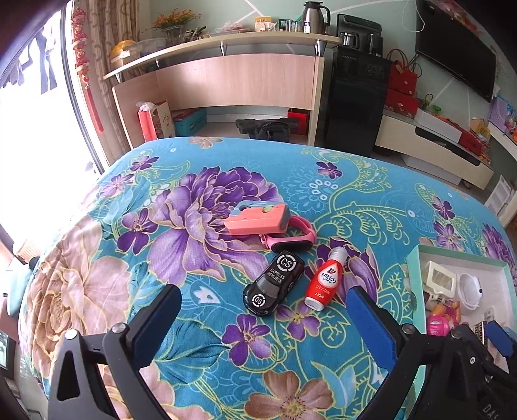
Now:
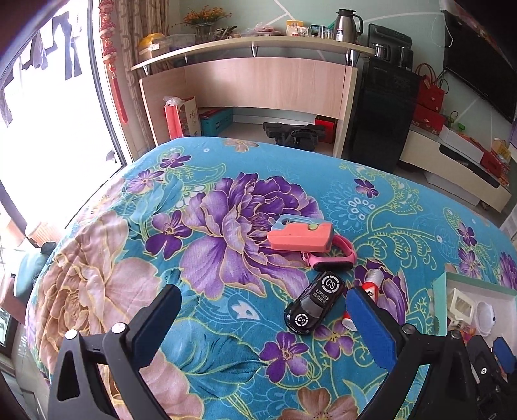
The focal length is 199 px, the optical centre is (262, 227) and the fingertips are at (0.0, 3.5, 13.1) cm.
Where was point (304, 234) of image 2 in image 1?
[258, 216]
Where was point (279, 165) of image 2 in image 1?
[240, 156]
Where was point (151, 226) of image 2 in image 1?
[121, 226]
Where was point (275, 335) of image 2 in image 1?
[235, 318]
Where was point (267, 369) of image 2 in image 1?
[229, 352]
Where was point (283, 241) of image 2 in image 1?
[239, 225]
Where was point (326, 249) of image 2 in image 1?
[281, 229]
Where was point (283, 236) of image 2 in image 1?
[238, 221]
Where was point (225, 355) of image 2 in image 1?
[189, 340]
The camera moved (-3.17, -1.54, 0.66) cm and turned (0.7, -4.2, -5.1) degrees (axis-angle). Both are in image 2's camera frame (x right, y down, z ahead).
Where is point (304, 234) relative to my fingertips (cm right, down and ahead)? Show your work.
Same point in image 1: (258, 216)
Lens distortion: small
With the camera's turn undone = (258, 216) rotated by (-0.7, 4.2, 5.1) degrees = (273, 219)
Shift in x = 273 - 304 = -31 px
Pixels from centre = 273 - 262 = 11 px
Depth = (focal length * move right - pixels from centre * move ahead) / shift = (199 * (-3.17) - 11 * 0.66) / (-31) = (-630.83 - 7.26) / (-31) = -638.09 / (-31) = 20.6 cm
Right of the camera = (x - centre x) * depth / focal length = (304 - 262) * 20.6 / 199 = 4.3 cm
Down from the camera = (y - centre y) * depth / focal length = (234 - 227) * 20.6 / 199 = 0.7 cm
From the fingertips = (right, down, depth) - fingertips = (4.3, 0.7, 20.6) - (0.0, 3.5, 13.1) = (4.3, -2.8, 7.5) cm
Between the fingers? no
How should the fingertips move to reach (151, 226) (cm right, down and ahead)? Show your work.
Same point in image 1: (121, 226)
Lens distortion: too large to triangulate
Depth by eye: about 24.0 cm
Right of the camera: about -15.1 cm
Down from the camera: about -0.1 cm
From the fingertips = (right, down, depth) - fingertips = (-15.1, -0.1, 24.0) - (0.0, 3.5, 13.1) = (-15.1, -3.6, 10.9) cm
Between the fingers? no
